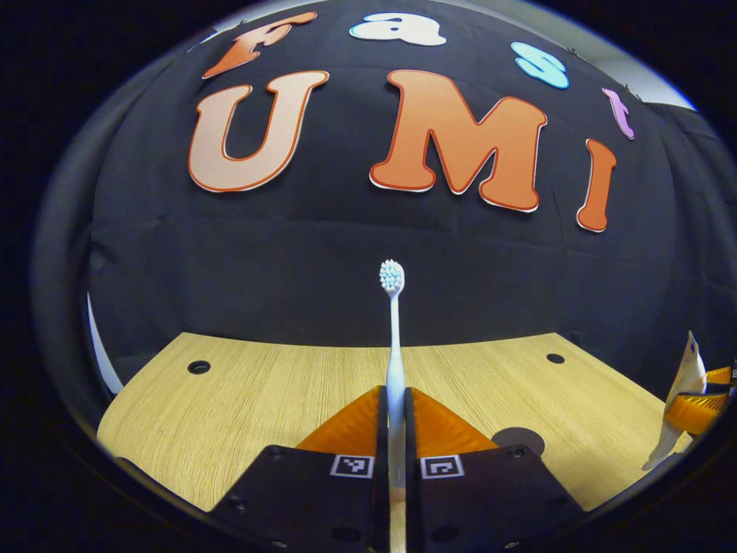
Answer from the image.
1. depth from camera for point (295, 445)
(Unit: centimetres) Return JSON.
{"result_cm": 27.5}
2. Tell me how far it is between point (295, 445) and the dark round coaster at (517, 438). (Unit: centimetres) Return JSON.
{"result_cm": 36.1}
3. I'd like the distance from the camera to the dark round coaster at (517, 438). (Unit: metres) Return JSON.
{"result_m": 0.266}
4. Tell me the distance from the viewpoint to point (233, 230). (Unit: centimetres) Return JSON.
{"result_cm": 44.9}
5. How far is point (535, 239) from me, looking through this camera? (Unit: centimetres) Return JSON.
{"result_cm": 47.4}
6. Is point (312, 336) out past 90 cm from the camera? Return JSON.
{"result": false}
